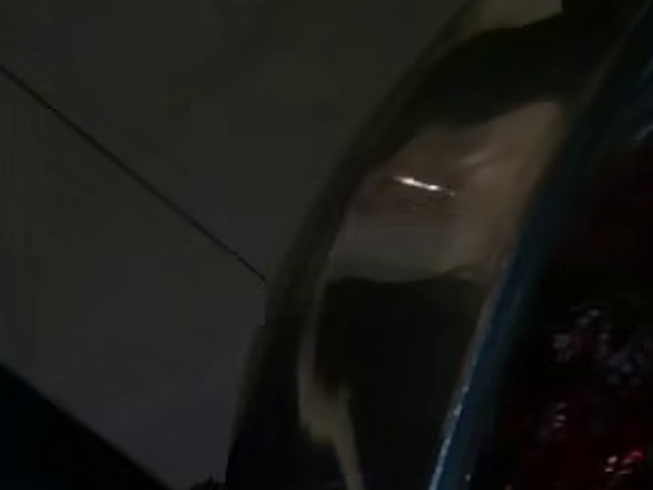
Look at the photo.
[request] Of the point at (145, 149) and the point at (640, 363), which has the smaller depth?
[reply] The point at (640, 363)
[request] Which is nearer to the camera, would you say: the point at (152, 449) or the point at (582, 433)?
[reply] The point at (582, 433)
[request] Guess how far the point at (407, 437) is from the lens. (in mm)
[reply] ~65 mm
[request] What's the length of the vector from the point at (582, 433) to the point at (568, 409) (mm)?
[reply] ~4 mm
